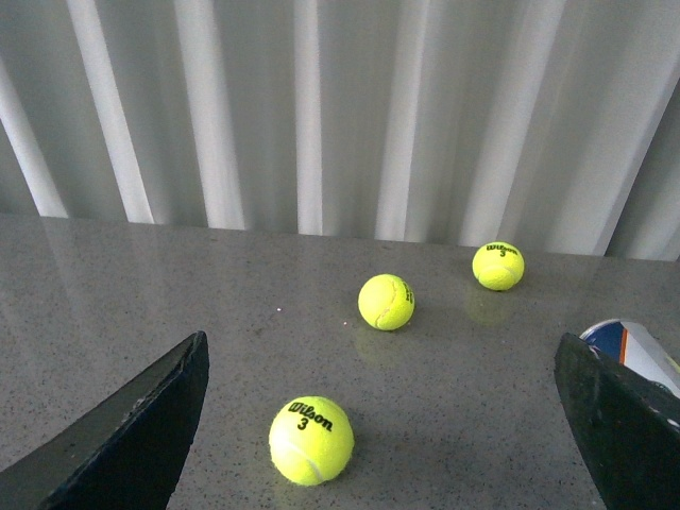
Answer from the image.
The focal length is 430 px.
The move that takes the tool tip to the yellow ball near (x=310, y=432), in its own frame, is 1.2 in left, 8.0 in down and 5.3 in forward.
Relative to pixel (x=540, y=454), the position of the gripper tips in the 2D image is higher.
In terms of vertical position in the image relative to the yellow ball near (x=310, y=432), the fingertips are further up.
